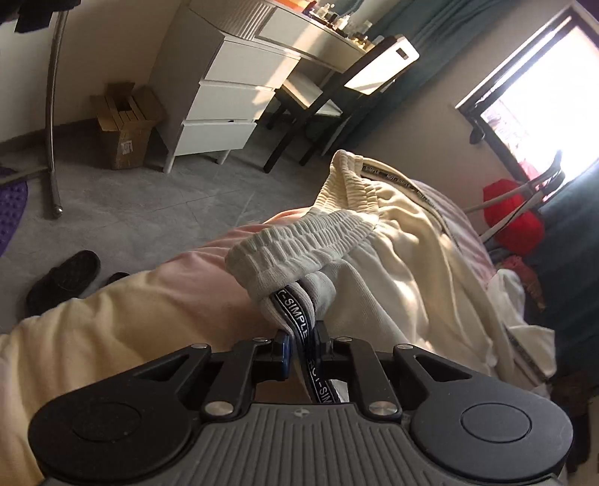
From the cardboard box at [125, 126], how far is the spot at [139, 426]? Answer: about 1.03 m
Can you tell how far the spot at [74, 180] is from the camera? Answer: about 0.74 m
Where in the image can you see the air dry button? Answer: I can't see the air dry button here.
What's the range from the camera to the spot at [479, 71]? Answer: about 1.15 m
